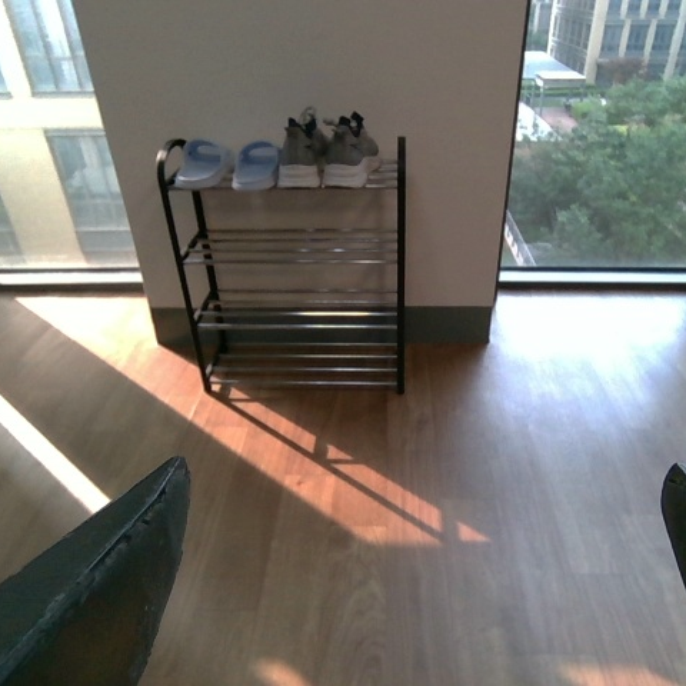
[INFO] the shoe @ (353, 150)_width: 10.4cm.
